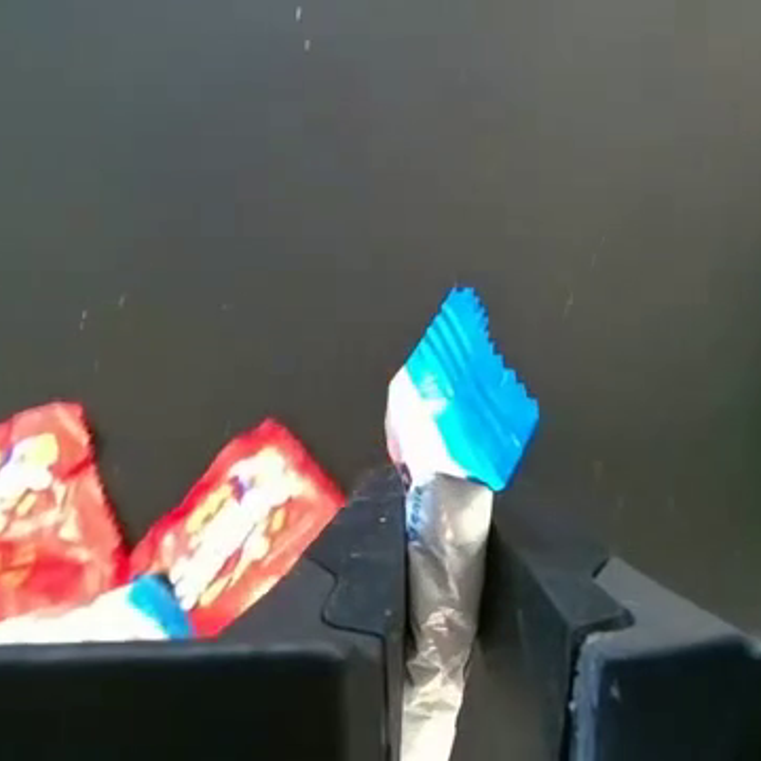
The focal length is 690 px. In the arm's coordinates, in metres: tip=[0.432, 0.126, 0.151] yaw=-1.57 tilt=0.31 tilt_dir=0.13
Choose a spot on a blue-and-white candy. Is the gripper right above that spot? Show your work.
Blue-and-white candy: pixel (459, 415)
Where the gripper would land: (428, 407)
Offset right in the picture ≈ 0.000 m
Offset up in the picture ≈ 0.016 m
Picture right, in the arm's axes = (cos(yaw), sin(yaw)) = (cos(-1.57), sin(-1.57)) = (0.001, -1.000)
Picture up, in the arm's axes = (-sin(yaw), cos(yaw)) = (1.000, 0.001)
Move = offset right × picture right + offset up × picture up = 0.000 × (0.001, -1.000) + 0.016 × (1.000, 0.001) = (0.016, 0.000) m
Target = tip + move = (0.432, 0.126) + (0.016, 0.000) = (0.448, 0.126) m
Distance to move = √(0.016² + 0.000²) = 0.016 m
Lined up (within 0.02 m)? 0.016 < 0.02, so yes
